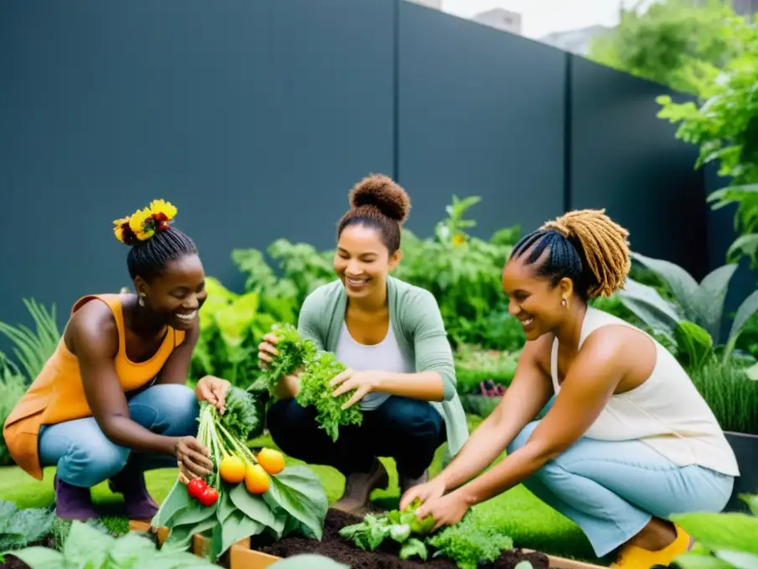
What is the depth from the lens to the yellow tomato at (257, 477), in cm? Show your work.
Edges: (257, 464), (257, 494)
Real size across the view ≈ 8.6 cm
Size in the image = 494 - 464 = 30 px
Focal length ≈ 780 px
Distance from the camera = focal length * real size / size in the image = 780 * 8.6 / 30 = 223.6 cm
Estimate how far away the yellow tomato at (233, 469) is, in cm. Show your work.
Edges: (232, 454), (232, 483)
Real size across the view ≈ 8.2 cm
Size in the image = 483 - 454 = 29 px
Distance from the camera = focal length * real size / size in the image = 780 * 8.2 / 29 = 220.6 cm
